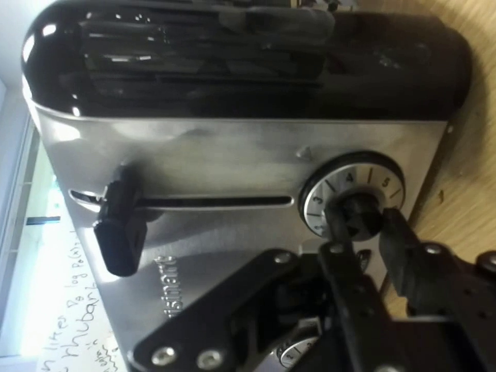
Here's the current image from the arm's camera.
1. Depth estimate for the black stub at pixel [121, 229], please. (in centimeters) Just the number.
13.2
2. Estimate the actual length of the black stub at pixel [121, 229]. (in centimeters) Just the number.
3.4
